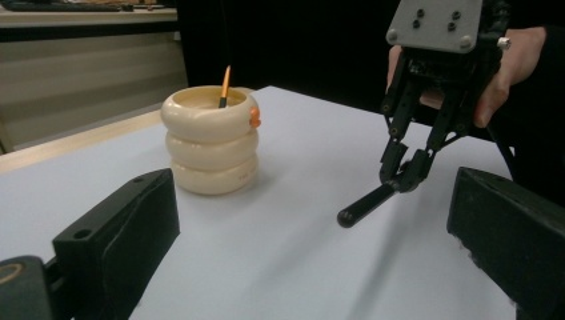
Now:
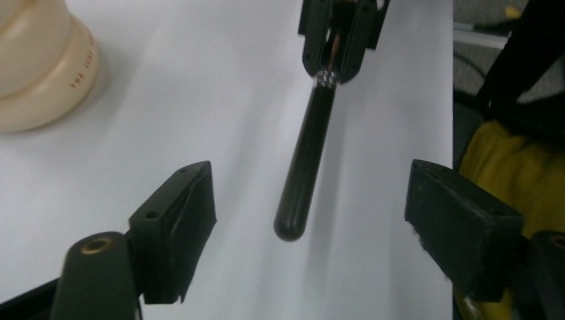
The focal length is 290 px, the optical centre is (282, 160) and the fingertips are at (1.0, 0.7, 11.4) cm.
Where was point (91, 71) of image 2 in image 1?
[251, 175]
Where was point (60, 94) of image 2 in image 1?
[230, 181]
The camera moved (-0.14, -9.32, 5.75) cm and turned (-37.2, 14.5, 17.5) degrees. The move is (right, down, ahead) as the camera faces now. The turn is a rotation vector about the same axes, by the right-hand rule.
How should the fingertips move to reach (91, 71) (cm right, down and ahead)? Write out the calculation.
Same point in image 1: (251, 175)
Lens distortion: small
With the camera's turn undone = (251, 175) rotated by (37.2, -14.5, -17.5) degrees = (130, -15)
Shift in y = -15 - 71 = -86 px
Pixels from centre = -15 - 160 = -175 px
Depth = (focal length * move down - pixels from centre * move ahead) / shift = (290 * (-9.32) - (-175) * 5.75) / (-86) = (-2702.8 - (-1006.25)) / (-86) = -1696.55 / (-86) = 19.7 cm
Right of the camera = (x - centre x) * depth / focal length = (91 - 282) * 19.7 / 290 = -13.0 cm
Down from the camera = (y - centre y) * depth / focal length = (71 - 160) * 19.7 / 290 = -6.0 cm
From the fingertips = (right, down, depth) - fingertips = (-13.0, -6.0, 19.7) - (1.0, 0.7, 11.4) = (-14.0, -6.7, 8.3) cm
Between the fingers? no
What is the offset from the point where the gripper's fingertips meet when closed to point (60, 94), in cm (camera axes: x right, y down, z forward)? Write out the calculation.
Same point in image 1: (230, 181)
Lens distortion: small
With the camera's turn undone = (230, 181) rotated by (37.2, -14.5, -17.5) degrees = (107, 1)
Shift in y = 1 - 94 = -93 px
Pixels from centre = 1 - 160 = -159 px
Depth = (focal length * move down - pixels from centre * move ahead) / shift = (290 * (-9.32) - (-159) * 5.75) / (-93) = (-2702.8 - (-914.25)) / (-93) = -1788.55 / (-93) = 19.2 cm
Right of the camera ≈ -14.9 cm
Down from the camera ≈ -4.4 cm
From the fingertips = (right, down, depth) - fingertips = (-14.9, -4.4, 19.2) - (1.0, 0.7, 11.4) = (-15.9, -5.1, 7.8) cm
Between the fingers? no
